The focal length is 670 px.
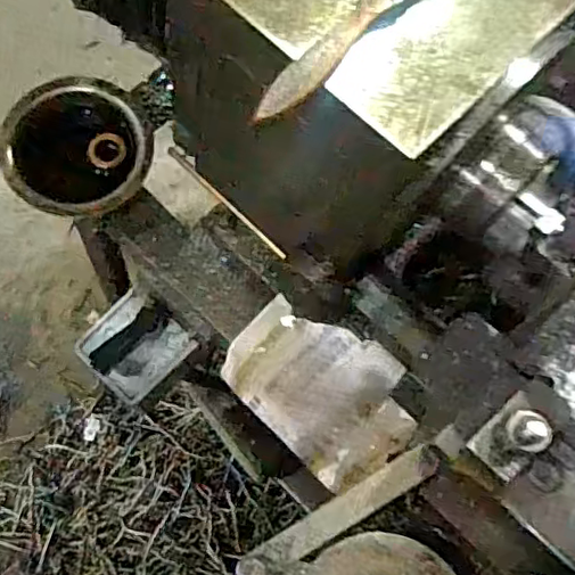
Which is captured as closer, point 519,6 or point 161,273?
point 519,6

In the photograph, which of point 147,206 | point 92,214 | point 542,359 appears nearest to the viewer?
point 542,359

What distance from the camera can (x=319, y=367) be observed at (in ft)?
1.92

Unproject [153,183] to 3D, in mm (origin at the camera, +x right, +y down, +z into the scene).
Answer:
(-128, -95, 624)

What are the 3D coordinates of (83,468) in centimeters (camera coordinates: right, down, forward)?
(-38.0, 33.8, 117.2)

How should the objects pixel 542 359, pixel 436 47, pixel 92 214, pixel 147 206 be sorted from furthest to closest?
pixel 147 206 → pixel 92 214 → pixel 542 359 → pixel 436 47

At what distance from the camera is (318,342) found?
58.5 centimetres

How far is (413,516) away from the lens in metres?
0.42

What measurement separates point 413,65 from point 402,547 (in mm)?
263

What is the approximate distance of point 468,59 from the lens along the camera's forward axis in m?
0.36

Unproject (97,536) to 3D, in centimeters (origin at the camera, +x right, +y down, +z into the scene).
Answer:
(-33.9, 44.5, 111.4)

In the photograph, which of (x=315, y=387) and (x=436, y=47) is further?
(x=315, y=387)

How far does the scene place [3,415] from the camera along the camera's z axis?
121.8 cm

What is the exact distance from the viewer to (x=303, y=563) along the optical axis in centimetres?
38.3

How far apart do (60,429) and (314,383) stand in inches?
31.88

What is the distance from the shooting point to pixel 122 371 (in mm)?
625

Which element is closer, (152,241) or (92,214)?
(92,214)

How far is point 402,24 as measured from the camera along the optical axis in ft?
1.17

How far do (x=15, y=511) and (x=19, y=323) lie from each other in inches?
14.73

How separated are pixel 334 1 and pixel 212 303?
12.76 inches

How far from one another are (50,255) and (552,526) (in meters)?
1.16

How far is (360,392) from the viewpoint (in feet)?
1.87

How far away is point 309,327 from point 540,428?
0.900 ft
